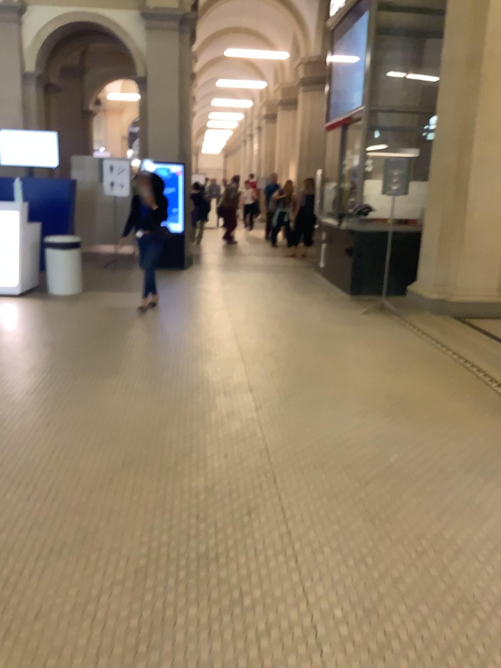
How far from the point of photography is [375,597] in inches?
81.0

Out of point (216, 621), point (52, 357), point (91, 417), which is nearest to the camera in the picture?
point (216, 621)

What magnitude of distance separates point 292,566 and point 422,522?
0.70 m

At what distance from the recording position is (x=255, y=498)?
8.82 ft

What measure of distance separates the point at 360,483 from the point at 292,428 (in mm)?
711

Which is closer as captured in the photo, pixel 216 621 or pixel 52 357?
pixel 216 621

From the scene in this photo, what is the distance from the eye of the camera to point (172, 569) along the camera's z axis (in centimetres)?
217

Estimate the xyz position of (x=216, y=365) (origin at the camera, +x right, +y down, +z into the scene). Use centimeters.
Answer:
(-27, 31, 452)

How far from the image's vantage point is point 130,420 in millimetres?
3502

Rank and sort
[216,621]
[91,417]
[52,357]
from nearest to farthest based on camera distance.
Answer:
1. [216,621]
2. [91,417]
3. [52,357]

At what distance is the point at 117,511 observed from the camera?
2.53 meters

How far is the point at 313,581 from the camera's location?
6.97 feet

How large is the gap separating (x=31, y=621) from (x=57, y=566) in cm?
28

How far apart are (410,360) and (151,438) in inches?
101

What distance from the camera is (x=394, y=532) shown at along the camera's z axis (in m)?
2.45

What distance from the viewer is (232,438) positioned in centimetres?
331

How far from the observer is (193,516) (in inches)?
99.1

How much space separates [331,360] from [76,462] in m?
2.47

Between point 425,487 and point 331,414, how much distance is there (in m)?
0.97

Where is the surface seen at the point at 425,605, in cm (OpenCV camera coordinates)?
(64, 101, 203)

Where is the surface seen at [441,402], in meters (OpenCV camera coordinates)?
(1.37, 0.54, 4.02)

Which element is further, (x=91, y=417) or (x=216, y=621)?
(x=91, y=417)
